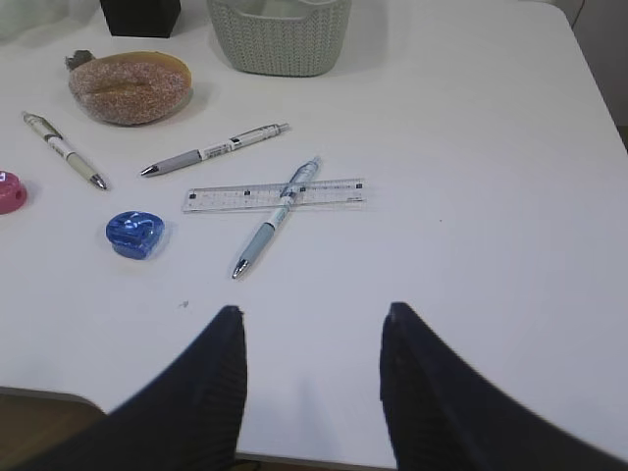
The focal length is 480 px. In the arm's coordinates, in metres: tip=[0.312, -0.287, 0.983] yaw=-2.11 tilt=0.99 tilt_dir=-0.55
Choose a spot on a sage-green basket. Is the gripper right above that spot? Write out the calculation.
Sage-green basket: at (288, 38)
Spot straight below the gripper: (303, 441)
Offset right in the image ≈ -0.012 m
Offset up in the image ≈ 0.376 m
Image right, in the arm's axes = (cos(yaw), sin(yaw)) = (cos(-2.11), sin(-2.11)) = (-0.513, -0.858)
Image up, in the arm's axes = (-sin(yaw), cos(yaw)) = (0.858, -0.513)
Move = offset right × image right + offset up × image up = -0.012 × (-0.513, -0.858) + 0.376 × (0.858, -0.513) = (0.329, -0.183) m
Target = tip + move = (0.312, -0.287) + (0.329, -0.183) = (0.641, -0.470) m
Length of the move = √(0.329² + (-0.183)²) = 0.376 m
Lined up (within 0.02 m)? 0.376 ≥ 0.02, so no
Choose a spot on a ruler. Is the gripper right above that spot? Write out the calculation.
Ruler: at (332, 191)
Spot straight below the gripper: (303, 441)
Offset right in the image ≈ 0.027 m
Offset up in the image ≈ 0.204 m
Image right, in the arm's axes = (cos(yaw), sin(yaw)) = (cos(-2.11), sin(-2.11)) = (-0.513, -0.858)
Image up, in the arm's axes = (-sin(yaw), cos(yaw)) = (0.858, -0.513)
Move = offset right × image right + offset up × image up = 0.027 × (-0.513, -0.858) + 0.204 × (0.858, -0.513) = (0.161, -0.128) m
Target = tip + move = (0.312, -0.287) + (0.161, -0.128) = (0.473, -0.415) m
Length of the move = √(0.161² + (-0.128)²) = 0.206 m
Lined up (within 0.02 m)? 0.206 ≥ 0.02, so no
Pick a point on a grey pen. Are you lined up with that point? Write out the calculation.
Grey pen: at (262, 132)
Spot straight below the gripper: (303, 441)
Offset right in the image ≈ -0.038 m
Offset up in the image ≈ 0.280 m
Image right, in the arm's axes = (cos(yaw), sin(yaw)) = (cos(-2.11), sin(-2.11)) = (-0.513, -0.858)
Image up, in the arm's axes = (-sin(yaw), cos(yaw)) = (0.858, -0.513)
Move = offset right × image right + offset up × image up = -0.038 × (-0.513, -0.858) + 0.280 × (0.858, -0.513) = (0.260, -0.111) m
Target = tip + move = (0.312, -0.287) + (0.260, -0.111) = (0.572, -0.398) m
Length of the move = √(0.260² + (-0.111)²) = 0.283 m
Lined up (within 0.02 m)? 0.283 ≥ 0.02, so no
